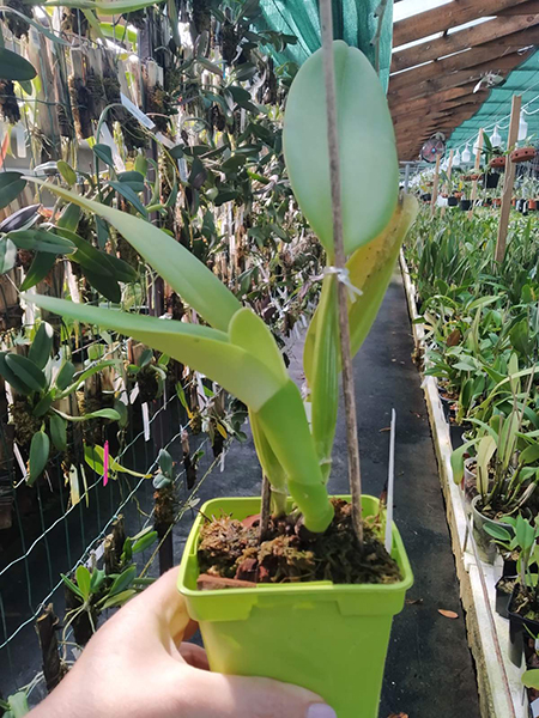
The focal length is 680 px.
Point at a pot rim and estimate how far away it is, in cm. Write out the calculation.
Pixel: (292, 588)
Opposite edges: (182, 557), (412, 576)
Size in the image = √((412 − 182)² + (576 − 557)²) = 231 px
Actual size ≈ 12.9 cm
Depth = focal length × actual size ÷ size in the image = 680 × 12.9 ÷ 231 = 38.0 cm
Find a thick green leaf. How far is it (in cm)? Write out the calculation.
Pixel: (183, 346)
Opposite edges: (25, 296), (282, 384)
Size in the image = √((282 − 25)² + (384 − 296)²) = 272 px
Actual size ≈ 14.1 cm
Depth = focal length × actual size ÷ size in the image = 680 × 14.1 ÷ 272 = 35.2 cm
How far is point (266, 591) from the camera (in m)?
0.38
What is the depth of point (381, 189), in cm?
38.9
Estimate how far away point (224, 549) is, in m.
0.43
